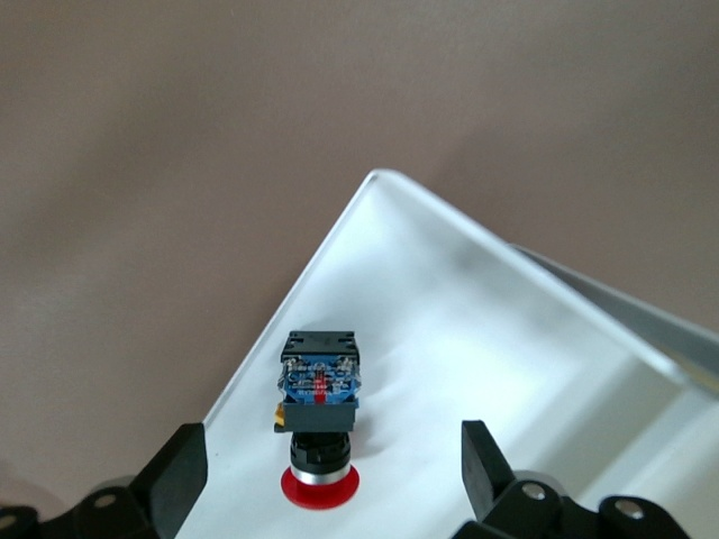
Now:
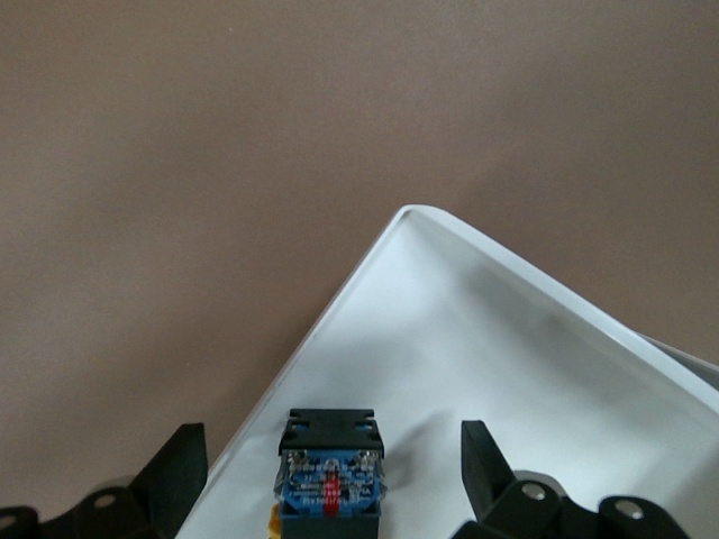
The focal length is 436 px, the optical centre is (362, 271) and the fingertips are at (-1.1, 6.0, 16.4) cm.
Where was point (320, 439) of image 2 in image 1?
[311, 349]
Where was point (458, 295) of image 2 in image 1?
[419, 243]
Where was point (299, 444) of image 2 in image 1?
[294, 351]
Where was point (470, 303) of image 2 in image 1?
[431, 249]
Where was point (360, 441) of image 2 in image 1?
[340, 349]
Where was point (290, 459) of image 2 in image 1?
[289, 364]
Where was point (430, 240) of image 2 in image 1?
[394, 199]
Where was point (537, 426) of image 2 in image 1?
[485, 346]
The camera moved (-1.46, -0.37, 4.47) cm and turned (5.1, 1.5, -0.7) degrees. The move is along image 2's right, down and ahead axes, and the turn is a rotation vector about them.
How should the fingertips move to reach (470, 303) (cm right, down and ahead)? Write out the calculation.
In image 1: (431, 249)
Lens distortion: small
Without the rotation = (431, 249) rotated by (-5.1, -1.5, 0.7) degrees = (419, 289)
Shift in x = 419 - 470 = -51 px
Pixels from centre = 419 - 362 = 57 px
Depth = (focal length · move right - pixels from centre · move ahead) / shift = (436 · (-1.46) - 57 · 4.47) / (-51) = (-636.56 - 254.79) / (-51) = -891.35 / (-51) = 17.5 cm
Right of the camera = (x - centre x) · depth / focal length = (470 - 362) · 17.5 / 436 = 4.3 cm
Down from the camera = (y - centre y) · depth / focal length = (303 - 271) · 17.5 / 436 = 1.3 cm
From the fingertips = (right, down, depth) - fingertips = (4.3, 1.3, 17.5) - (-1.1, 6.0, 16.4) = (5.4, -4.7, 1.1) cm
Between the fingers? no
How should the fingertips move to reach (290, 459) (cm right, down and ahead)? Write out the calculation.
In image 1: (289, 364)
Lens distortion: small
Without the rotation = (289, 364) rotated by (-5.1, -1.5, 0.7) degrees = (274, 405)
Shift in y = 405 - 459 = -54 px
Pixels from centre = 405 - 271 = 134 px
Depth = (focal length · move down - pixels from centre · move ahead) / shift = (436 · (-0.37) - 134 · 4.47) / (-54) = (-161.32 - 598.98) / (-54) = -760.3 / (-54) = 14.1 cm
Right of the camera = (x - centre x) · depth / focal length = (290 - 362) · 14.1 / 436 = -2.3 cm
Down from the camera = (y - centre y) · depth / focal length = (459 - 271) · 14.1 / 436 = 6.1 cm
From the fingertips = (right, down, depth) - fingertips = (-2.3, 6.1, 14.1) - (-1.1, 6.0, 16.4) = (-1.2, 0.1, -2.3) cm
Between the fingers? yes
